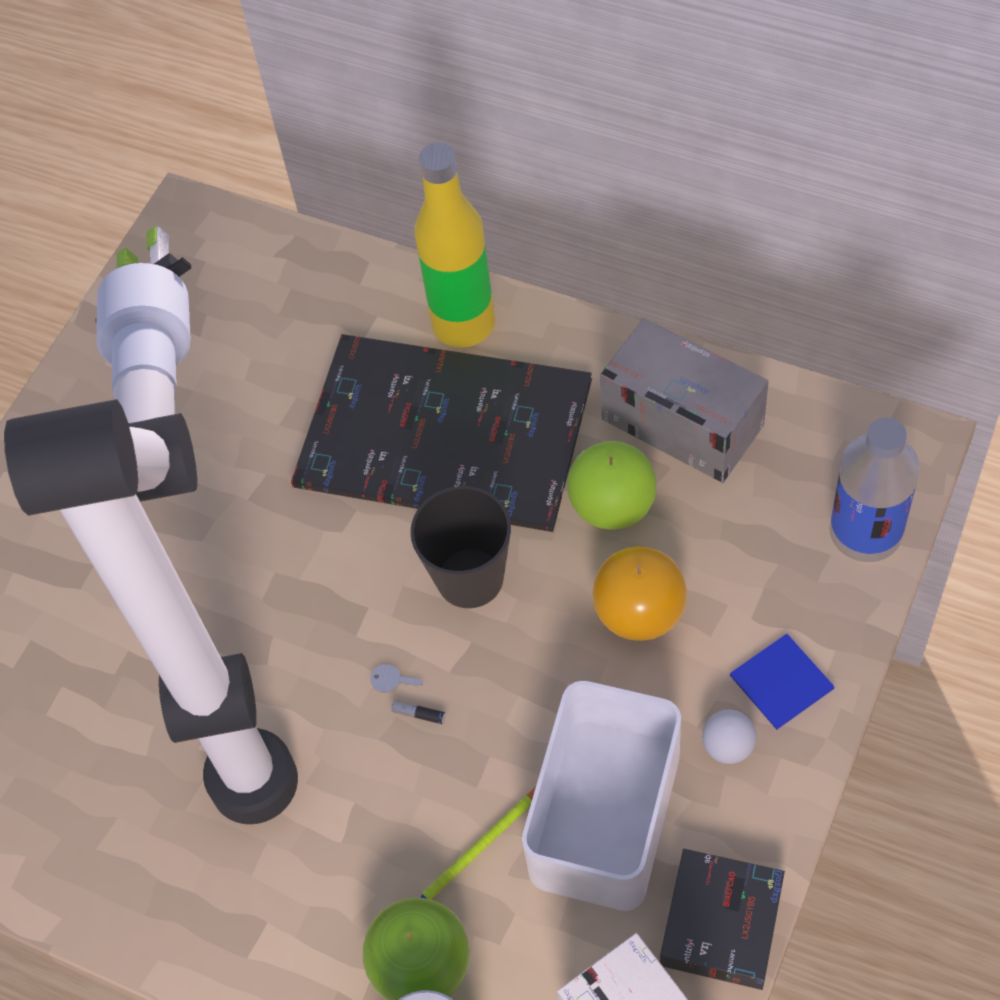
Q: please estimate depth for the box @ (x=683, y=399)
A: approximately 1.49m
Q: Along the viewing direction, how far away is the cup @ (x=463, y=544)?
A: approximately 1.51m
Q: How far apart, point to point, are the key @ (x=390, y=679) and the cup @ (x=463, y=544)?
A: approximately 0.14m
